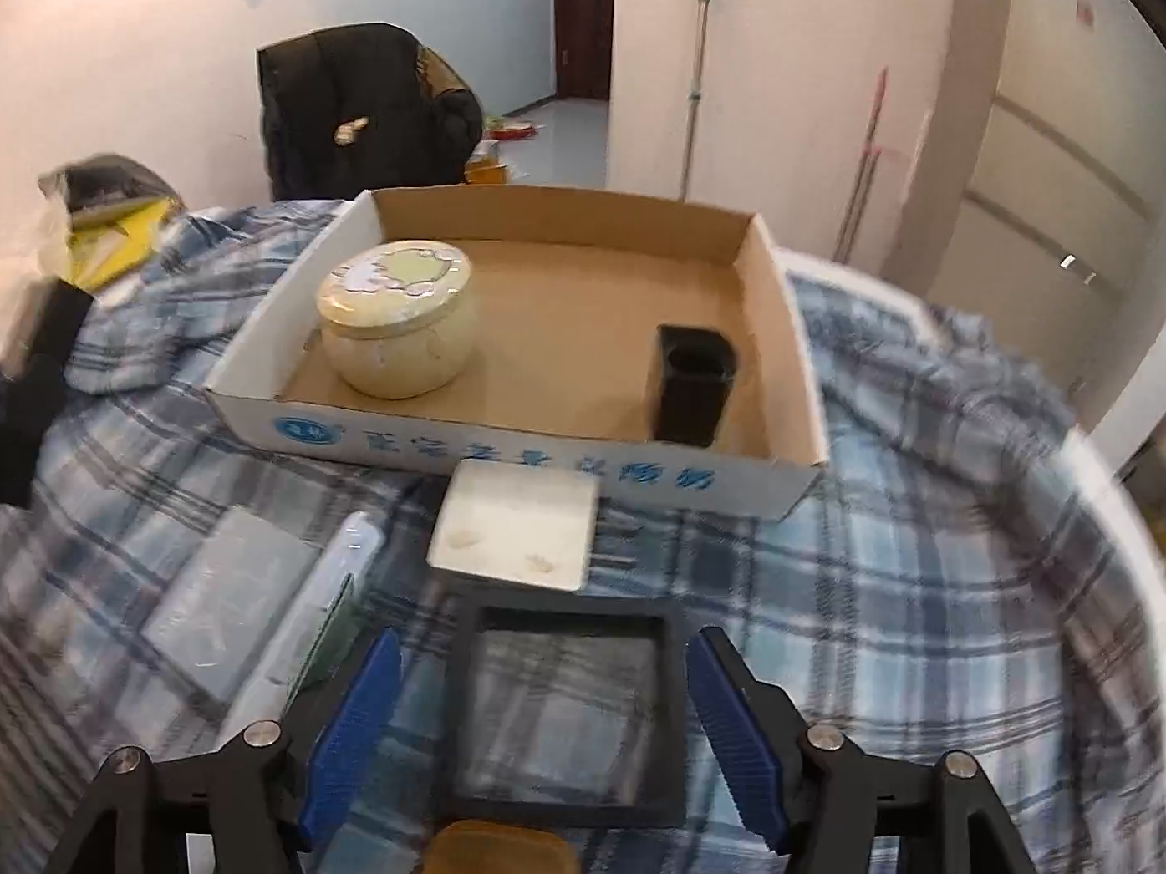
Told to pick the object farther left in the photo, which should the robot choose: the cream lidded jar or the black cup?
The cream lidded jar
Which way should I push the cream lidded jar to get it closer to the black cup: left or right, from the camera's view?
Right
